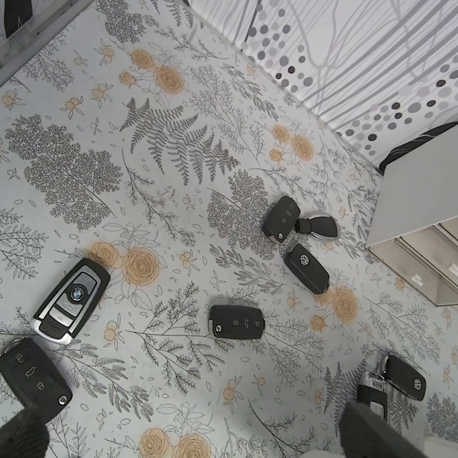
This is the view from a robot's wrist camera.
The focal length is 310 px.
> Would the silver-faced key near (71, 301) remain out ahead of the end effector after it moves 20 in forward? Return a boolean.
False
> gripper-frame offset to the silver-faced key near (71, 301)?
4.2 in to the left, 3.2 in down, 6.5 in forward
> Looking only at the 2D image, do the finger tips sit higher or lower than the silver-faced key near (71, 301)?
Lower
